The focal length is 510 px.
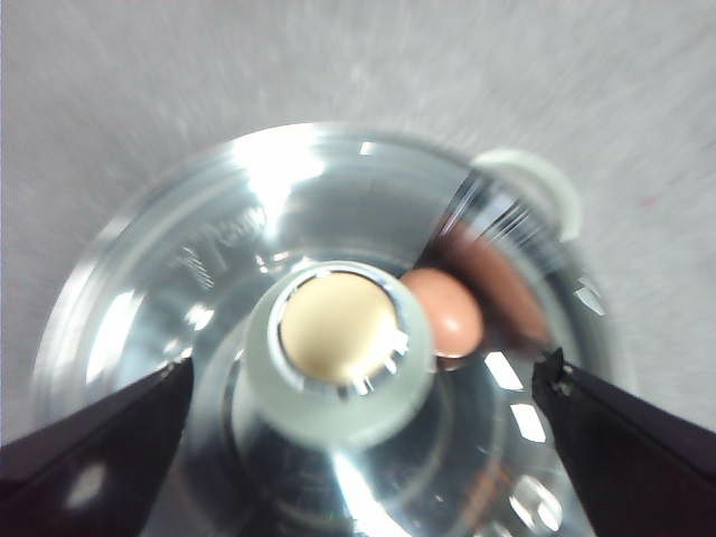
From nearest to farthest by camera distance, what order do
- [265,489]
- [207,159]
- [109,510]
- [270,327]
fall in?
[109,510], [270,327], [207,159], [265,489]

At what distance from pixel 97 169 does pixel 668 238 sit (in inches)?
18.30

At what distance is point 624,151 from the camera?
44.2 centimetres

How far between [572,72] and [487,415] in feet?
1.131

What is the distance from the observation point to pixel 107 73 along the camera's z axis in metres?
0.442

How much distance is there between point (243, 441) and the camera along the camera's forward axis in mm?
305

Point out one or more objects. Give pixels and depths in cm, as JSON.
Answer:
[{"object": "knob", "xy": [338, 333], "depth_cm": 17.4}]

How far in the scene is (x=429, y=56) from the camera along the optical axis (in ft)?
1.535

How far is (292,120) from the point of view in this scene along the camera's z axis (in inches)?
17.04

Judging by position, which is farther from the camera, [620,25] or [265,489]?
[620,25]

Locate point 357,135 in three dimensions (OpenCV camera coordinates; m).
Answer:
(-0.004, -0.068, 0.259)

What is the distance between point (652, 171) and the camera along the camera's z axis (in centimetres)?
43.6

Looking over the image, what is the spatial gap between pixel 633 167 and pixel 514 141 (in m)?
0.104

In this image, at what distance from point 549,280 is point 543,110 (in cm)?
25.8

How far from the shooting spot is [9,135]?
1.405ft

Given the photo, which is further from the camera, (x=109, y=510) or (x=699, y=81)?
(x=699, y=81)

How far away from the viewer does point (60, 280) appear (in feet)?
1.258

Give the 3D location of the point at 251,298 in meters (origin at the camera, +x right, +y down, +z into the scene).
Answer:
(-0.067, 0.017, 0.296)
